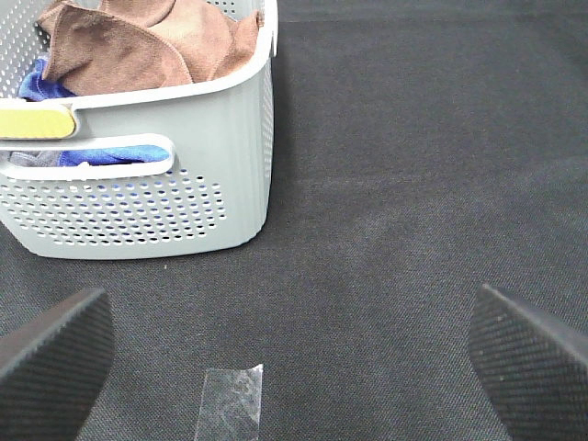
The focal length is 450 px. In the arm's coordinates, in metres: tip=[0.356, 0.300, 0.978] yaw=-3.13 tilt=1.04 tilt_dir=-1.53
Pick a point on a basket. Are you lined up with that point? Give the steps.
Basket: at (220, 155)
Spot straight below the gripper: below the picture
Error right in the picture ≈ -0.052 m
Error up in the picture ≈ 0.178 m
Picture right, in the arm's axes = (cos(yaw), sin(yaw)) = (cos(-3.13), sin(-3.13)) = (-1.000, -0.012)
Picture up, in the arm's axes = (-sin(yaw), cos(yaw)) = (0.012, -1.000)
Move = error right × picture right + error up × picture up = -0.052 × (-1.000, -0.012) + 0.178 × (0.012, -1.000) = (0.054, -0.177) m
Target = tip + move = (0.356, 0.300) + (0.054, -0.177) = (0.410, 0.123) m
Length of the move = √(0.054² + (-0.177)²) = 0.185 m
Lined up (within 0.02 m)? 0.185 ≥ 0.02, so no
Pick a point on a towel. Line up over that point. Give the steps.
Towel: at (138, 41)
Spot straight below the gripper: below the picture
Error right in the picture ≈ -0.154 m
Error up in the picture ≈ 0.357 m
Picture right, in the arm's axes = (cos(yaw), sin(yaw)) = (cos(-3.13), sin(-3.13)) = (-1.000, -0.012)
Picture up, in the arm's axes = (-sin(yaw), cos(yaw)) = (0.012, -1.000)
Move = error right × picture right + error up × picture up = -0.154 × (-1.000, -0.012) + 0.357 × (0.012, -1.000) = (0.158, -0.355) m
Target = tip + move = (0.356, 0.300) + (0.158, -0.355) = (0.514, -0.055) m
Length of the move = √(0.158² + (-0.355)²) = 0.389 m
Lined up before the move (within 0.02 m)? 0.389 ≥ 0.02, so no
